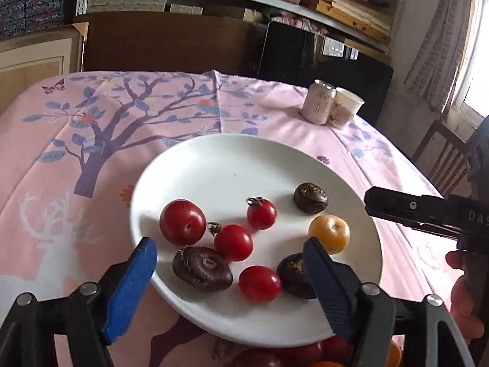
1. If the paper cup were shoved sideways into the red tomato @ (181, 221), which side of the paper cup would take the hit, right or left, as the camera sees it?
Left.
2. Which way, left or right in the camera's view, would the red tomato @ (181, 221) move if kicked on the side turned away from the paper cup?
Right.
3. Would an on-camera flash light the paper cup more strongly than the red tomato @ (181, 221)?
No.
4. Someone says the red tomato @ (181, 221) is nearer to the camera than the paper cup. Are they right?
Yes.
